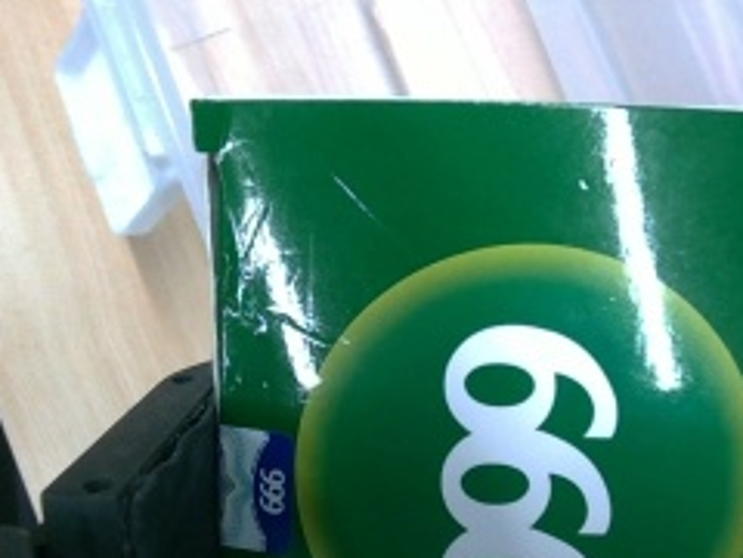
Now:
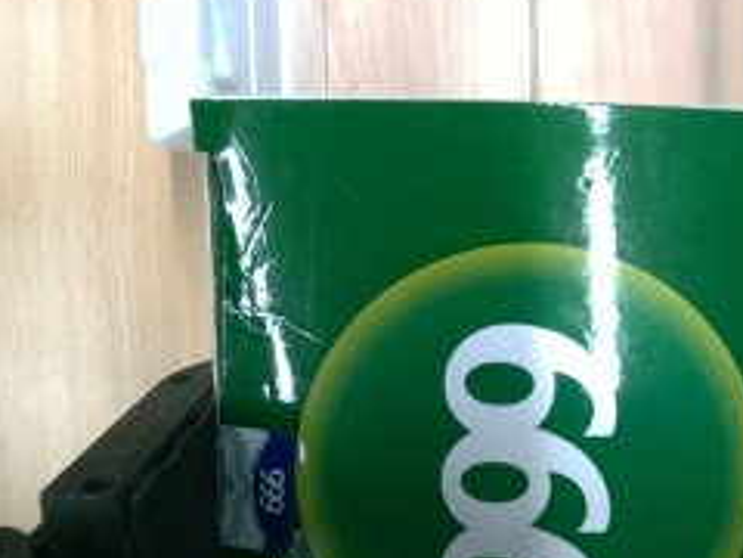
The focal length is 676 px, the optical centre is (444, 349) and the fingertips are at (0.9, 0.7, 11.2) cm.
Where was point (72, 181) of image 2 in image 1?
[59, 301]
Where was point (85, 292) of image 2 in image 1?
[98, 390]
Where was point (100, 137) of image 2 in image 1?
[71, 260]
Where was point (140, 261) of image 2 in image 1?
[136, 348]
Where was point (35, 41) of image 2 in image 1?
out of view
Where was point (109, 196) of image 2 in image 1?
[93, 303]
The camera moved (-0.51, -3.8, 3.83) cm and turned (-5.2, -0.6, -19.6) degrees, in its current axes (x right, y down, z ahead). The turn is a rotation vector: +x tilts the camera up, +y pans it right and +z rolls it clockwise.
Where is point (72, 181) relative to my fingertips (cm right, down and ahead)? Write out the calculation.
Match in image 1: (59, 301)
Lens distortion: small
Corrected for the turn = (59, 301) rotated by (5.2, 0.6, 19.6) degrees = (110, 113)
Disparity in y = 113 - 181 = -68 px
Pixels from centre = 113 - 349 = -236 px
Depth = (focal length * move down - pixels from centre * move ahead) / disparity = (676 * (-3.8) - (-236) * 3.83) / (-68) = (-2568.8 - (-903.88)) / (-68) = -1664.92 / (-68) = 24.5 cm
Right of the camera ~ -13.6 cm
Down from the camera ~ -6.2 cm
From the fingertips = (right, down, depth) - fingertips = (-13.6, -6.2, 24.5) - (0.9, 0.7, 11.2) = (-14.5, -6.9, 13.3) cm
If I closed now, would that point be between the fingertips? no
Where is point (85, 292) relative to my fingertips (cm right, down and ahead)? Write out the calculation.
Match in image 1: (98, 390)
Lens distortion: small
Corrected for the turn = (98, 390) rotated by (5.2, 0.6, 19.6) degrees = (121, 212)
Disparity in y = 212 - 292 = -80 px
Pixels from centre = 212 - 349 = -137 px
Depth = (focal length * move down - pixels from centre * move ahead) / disparity = (676 * (-3.8) - (-137) * 3.83) / (-80) = (-2568.8 - (-524.71)) / (-80) = -2044.09 / (-80) = 25.6 cm
Right of the camera ~ -13.8 cm
Down from the camera ~ -2.2 cm
From the fingertips = (right, down, depth) - fingertips = (-13.8, -2.2, 25.6) - (0.9, 0.7, 11.2) = (-14.7, -2.9, 14.4) cm
If I closed now, would that point be between the fingertips? no
